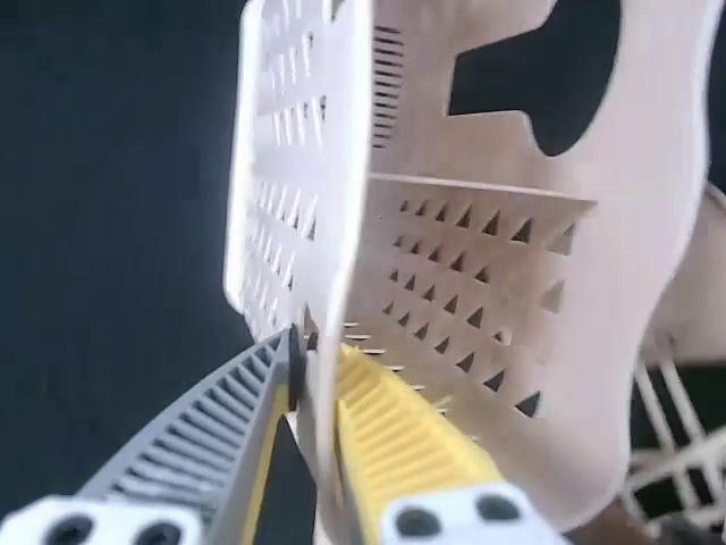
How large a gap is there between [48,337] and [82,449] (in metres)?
0.065

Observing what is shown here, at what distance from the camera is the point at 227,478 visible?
8.3 cm

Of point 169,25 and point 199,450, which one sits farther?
point 169,25

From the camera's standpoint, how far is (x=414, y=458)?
8.9 centimetres

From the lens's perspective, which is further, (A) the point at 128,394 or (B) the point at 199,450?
(A) the point at 128,394

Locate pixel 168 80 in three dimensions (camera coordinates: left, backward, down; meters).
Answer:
(0.099, -0.282, -0.101)

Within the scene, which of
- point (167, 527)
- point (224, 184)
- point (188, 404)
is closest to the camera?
point (167, 527)

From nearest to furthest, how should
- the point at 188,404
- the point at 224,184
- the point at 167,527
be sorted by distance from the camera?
the point at 167,527 < the point at 188,404 < the point at 224,184

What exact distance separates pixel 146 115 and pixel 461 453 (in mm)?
261

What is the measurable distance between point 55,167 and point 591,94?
29.3 centimetres

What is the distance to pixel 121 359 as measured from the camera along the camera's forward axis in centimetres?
28.4

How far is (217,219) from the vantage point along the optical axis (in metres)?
0.276

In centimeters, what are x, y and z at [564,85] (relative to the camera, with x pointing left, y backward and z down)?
(-10.7, -25.7, -8.9)

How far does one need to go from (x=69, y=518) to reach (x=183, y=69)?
25.8 centimetres

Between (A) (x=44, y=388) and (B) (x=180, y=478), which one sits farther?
(A) (x=44, y=388)

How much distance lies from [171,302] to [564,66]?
23.5 cm

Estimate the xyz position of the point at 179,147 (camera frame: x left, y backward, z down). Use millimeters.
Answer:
(92, -280, -64)

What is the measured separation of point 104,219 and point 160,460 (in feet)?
0.771

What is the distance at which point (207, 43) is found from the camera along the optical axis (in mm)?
279

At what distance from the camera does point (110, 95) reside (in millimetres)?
288

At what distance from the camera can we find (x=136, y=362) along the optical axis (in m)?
0.282

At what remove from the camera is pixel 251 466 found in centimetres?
9.3

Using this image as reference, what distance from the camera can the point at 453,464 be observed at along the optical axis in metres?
0.087
